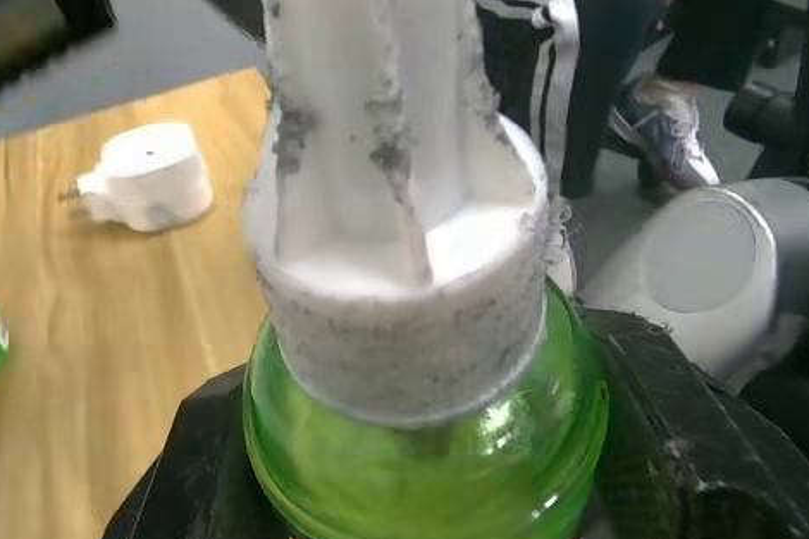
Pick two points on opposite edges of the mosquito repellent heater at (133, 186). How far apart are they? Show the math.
Actual span ~ 6.5 cm
Endpoints: (119, 134), (147, 233)
Apparent span = sqrt((147 - 119)**2 + (233 - 134)**2) = 103 px
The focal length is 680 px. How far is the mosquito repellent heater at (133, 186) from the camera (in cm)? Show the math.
Depth = focal length * actual span / apparent span = 680 * 6.5 / 103 = 42.9 cm
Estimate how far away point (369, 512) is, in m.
0.065
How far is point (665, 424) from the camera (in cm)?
6.4
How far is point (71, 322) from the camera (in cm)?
37.6
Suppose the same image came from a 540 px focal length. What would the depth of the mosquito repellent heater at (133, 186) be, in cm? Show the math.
Depth = focal length * actual span / apparent span = 540 * 6.5 / 103 = 34.1 cm
